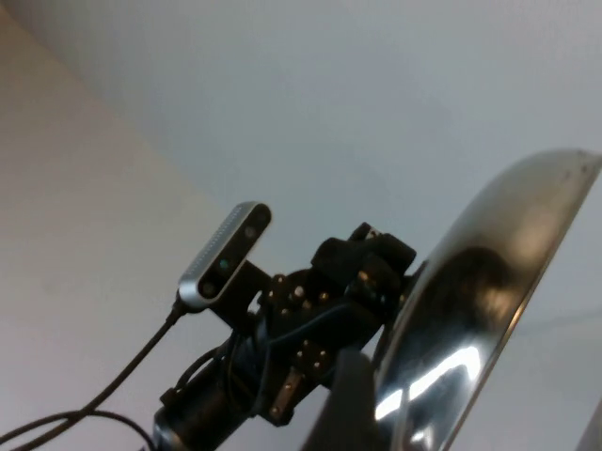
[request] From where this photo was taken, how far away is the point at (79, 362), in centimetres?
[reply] 131.3 cm.
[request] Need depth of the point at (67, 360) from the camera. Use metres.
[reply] 1.311 m.
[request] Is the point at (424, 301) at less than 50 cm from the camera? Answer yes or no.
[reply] Yes.
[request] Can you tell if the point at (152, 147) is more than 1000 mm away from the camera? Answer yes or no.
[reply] Yes.
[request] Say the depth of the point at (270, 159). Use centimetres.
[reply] 133.6 cm.
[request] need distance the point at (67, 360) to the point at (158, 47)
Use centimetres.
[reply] 77.1 cm.
